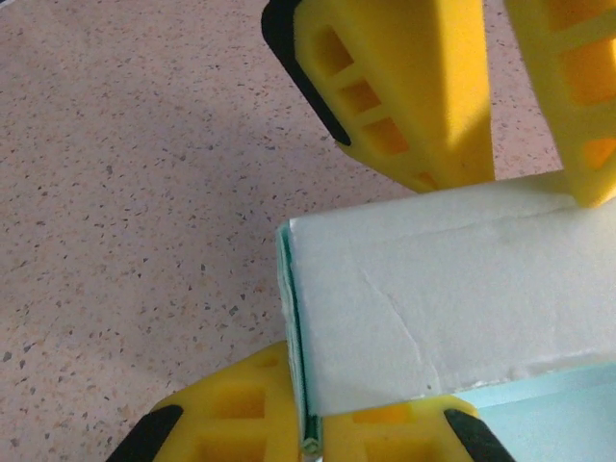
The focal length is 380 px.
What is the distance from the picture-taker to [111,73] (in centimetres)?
26.6

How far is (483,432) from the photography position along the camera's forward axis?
5.7 cm

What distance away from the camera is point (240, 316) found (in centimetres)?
17.3

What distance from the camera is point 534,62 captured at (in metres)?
0.06

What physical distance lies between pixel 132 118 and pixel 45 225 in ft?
0.28

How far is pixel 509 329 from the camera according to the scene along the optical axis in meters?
0.07

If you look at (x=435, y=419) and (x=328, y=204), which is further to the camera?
(x=328, y=204)

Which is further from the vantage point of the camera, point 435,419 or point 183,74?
point 183,74

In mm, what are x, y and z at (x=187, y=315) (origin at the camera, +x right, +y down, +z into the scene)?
(-57, 40, 175)

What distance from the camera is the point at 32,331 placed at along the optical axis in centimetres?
17.6

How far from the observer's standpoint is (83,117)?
246 mm

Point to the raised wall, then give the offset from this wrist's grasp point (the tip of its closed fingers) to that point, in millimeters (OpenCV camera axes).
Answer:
(452, 308), offset (25, -20, -25)

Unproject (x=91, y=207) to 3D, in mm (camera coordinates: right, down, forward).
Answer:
(-121, -13, 209)

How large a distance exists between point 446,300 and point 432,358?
0.01m

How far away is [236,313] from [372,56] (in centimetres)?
13.0

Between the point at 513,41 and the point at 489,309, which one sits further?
the point at 513,41

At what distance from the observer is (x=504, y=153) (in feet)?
0.68

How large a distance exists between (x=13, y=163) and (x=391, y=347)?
26.4cm
